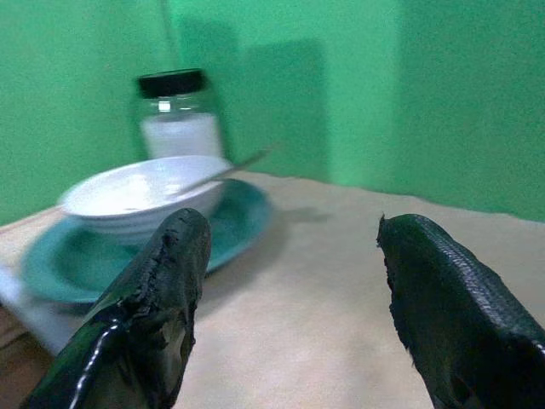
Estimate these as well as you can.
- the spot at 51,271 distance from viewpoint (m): 0.28
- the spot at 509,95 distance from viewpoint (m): 0.29
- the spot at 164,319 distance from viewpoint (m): 0.06
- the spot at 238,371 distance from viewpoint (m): 0.19
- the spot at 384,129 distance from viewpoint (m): 0.37
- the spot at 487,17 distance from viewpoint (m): 0.28
